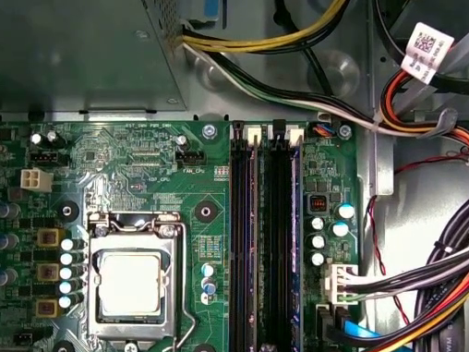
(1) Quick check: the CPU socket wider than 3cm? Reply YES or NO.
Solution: YES
